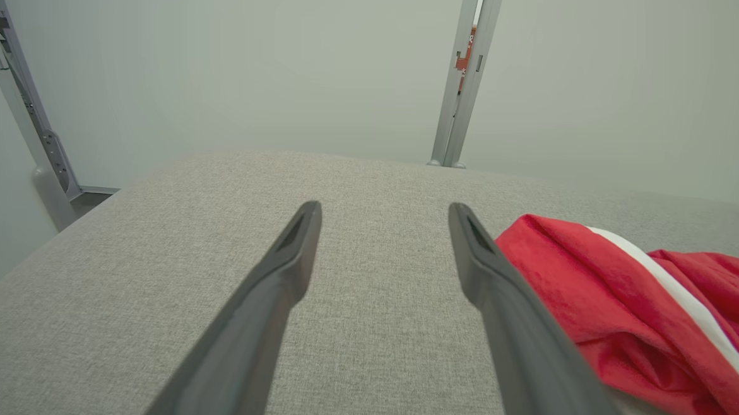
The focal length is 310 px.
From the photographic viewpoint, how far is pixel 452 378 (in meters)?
0.195

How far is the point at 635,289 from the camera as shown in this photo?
0.188 meters

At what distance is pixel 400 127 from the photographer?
742mm

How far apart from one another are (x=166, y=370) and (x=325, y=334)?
0.097 m

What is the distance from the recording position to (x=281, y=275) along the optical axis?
7.7cm

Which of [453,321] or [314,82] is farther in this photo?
[314,82]

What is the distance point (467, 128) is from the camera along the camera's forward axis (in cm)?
74.2

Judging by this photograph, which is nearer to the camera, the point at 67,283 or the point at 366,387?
the point at 366,387

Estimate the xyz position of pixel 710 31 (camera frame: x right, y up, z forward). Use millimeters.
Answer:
(743, 384, 596)

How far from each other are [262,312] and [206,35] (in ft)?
2.514

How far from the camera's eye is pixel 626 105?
2.270ft

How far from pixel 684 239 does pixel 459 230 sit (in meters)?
0.425

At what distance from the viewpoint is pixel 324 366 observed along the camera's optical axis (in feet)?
0.641

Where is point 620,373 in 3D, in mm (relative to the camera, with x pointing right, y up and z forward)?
(157, -104, 186)

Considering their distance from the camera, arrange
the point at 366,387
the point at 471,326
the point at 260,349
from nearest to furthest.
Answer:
the point at 260,349 → the point at 366,387 → the point at 471,326

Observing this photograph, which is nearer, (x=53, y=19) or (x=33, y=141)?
(x=33, y=141)

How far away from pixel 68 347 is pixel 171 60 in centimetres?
68.0

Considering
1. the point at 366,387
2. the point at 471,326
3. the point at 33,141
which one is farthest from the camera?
the point at 33,141

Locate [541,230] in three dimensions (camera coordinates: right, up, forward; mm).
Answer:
(138, -18, 245)

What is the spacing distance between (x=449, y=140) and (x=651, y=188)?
1.935 feet

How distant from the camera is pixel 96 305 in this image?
0.219 m

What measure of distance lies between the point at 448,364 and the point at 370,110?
0.619m

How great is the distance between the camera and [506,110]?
27.99 inches
